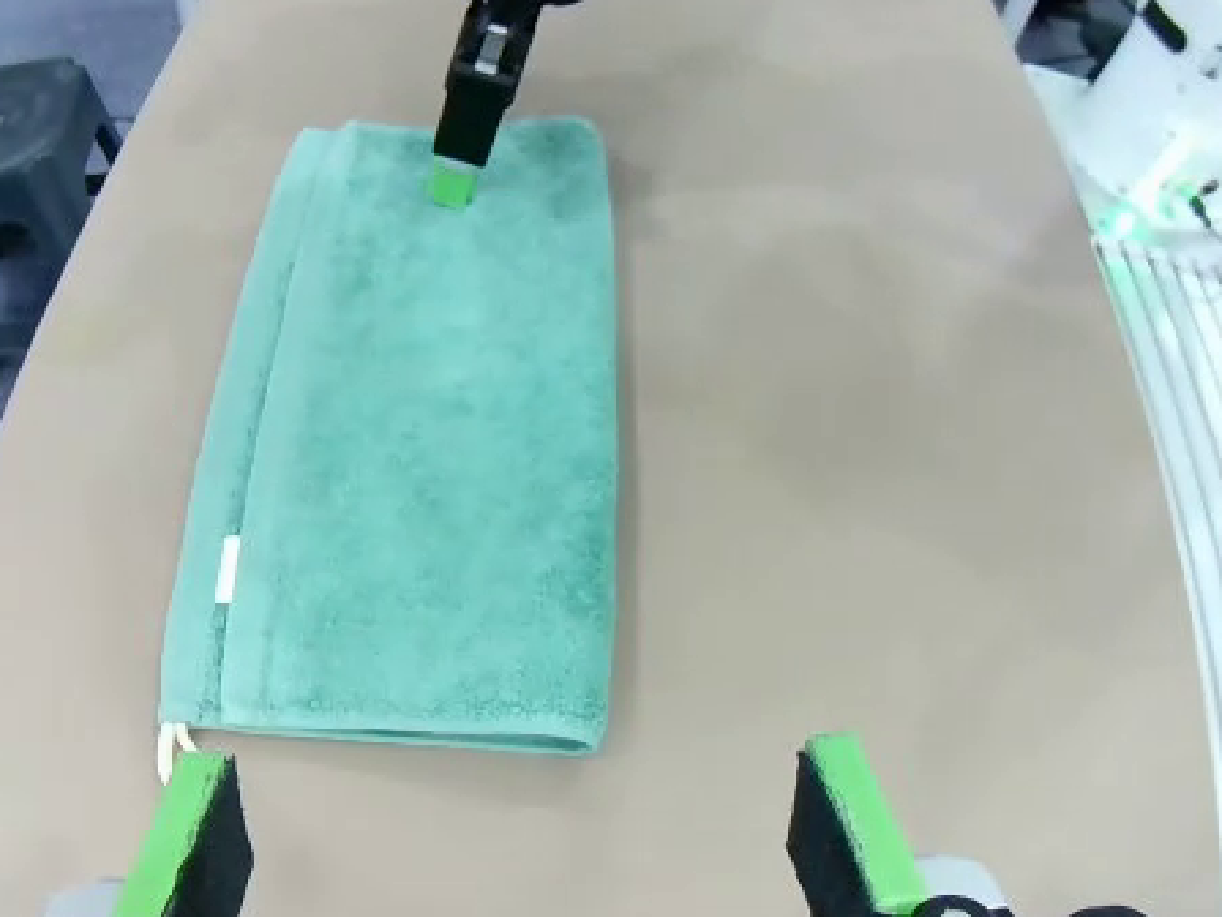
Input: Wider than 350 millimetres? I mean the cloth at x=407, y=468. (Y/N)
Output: N
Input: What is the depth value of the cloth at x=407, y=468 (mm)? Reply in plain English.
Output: Close to 433 millimetres.
